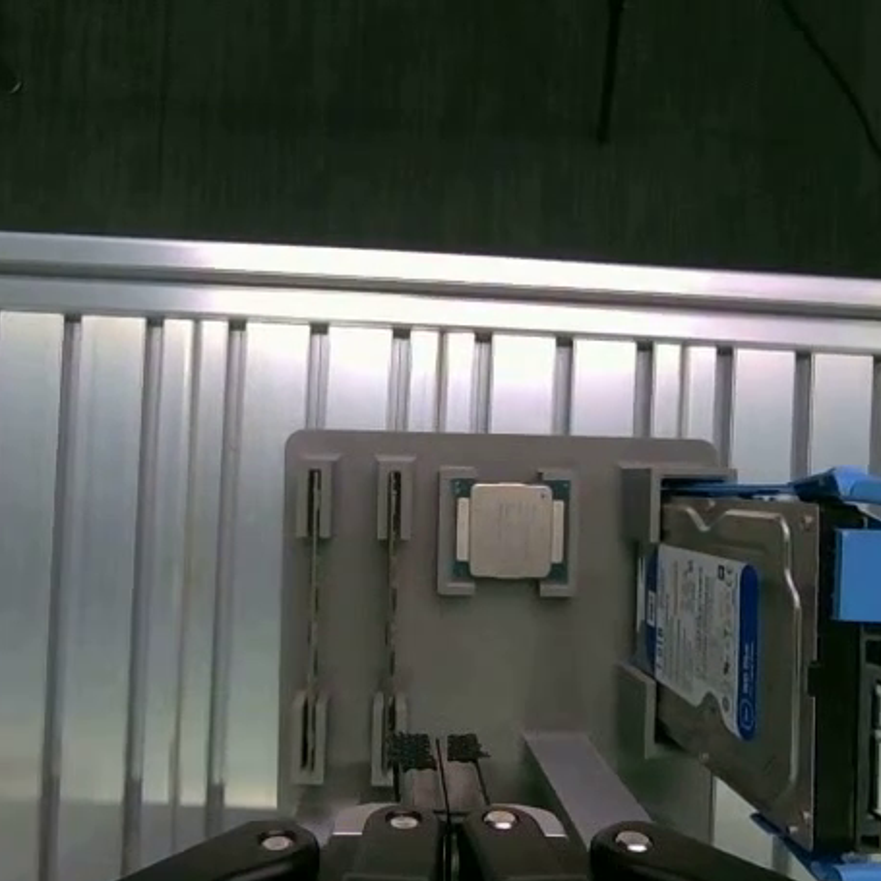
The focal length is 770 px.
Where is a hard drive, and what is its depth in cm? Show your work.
Location: (769, 682)
Edge pixels: (760, 812), (766, 501)
Size in the image = √((766 - 760)² + (812 - 501)²) = 311 px
Actual size ≈ 10.0 cm
Distance = focal length · actual size / size in the image = 770 · 10.0 / 311 = 24.8 cm
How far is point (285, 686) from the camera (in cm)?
36.1
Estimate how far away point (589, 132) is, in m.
1.240
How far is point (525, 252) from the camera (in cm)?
122.4
